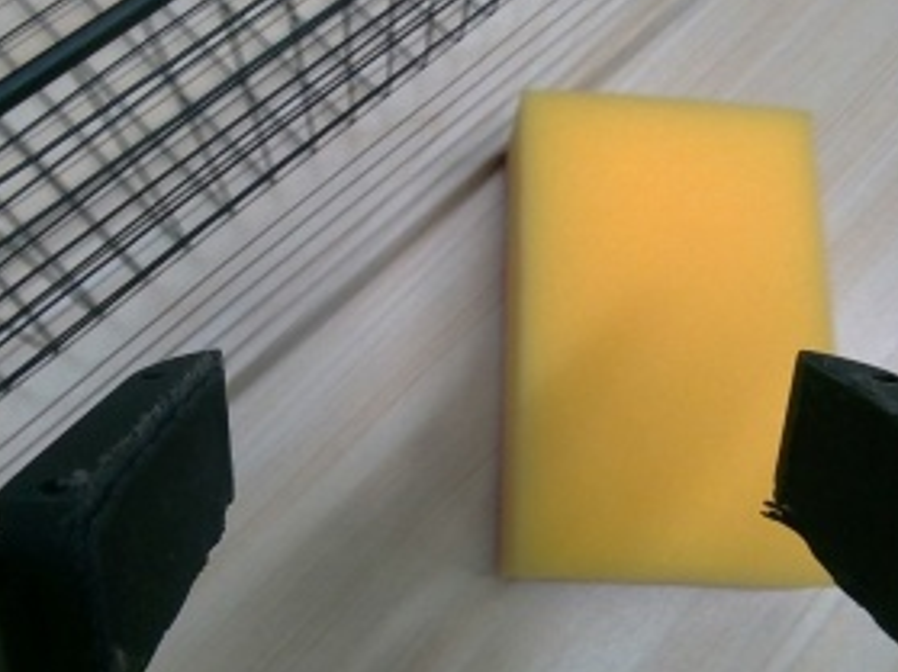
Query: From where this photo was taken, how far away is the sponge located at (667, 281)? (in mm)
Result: 153 mm
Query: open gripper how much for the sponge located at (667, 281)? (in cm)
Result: 7.1 cm
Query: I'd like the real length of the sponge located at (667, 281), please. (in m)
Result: 0.108 m
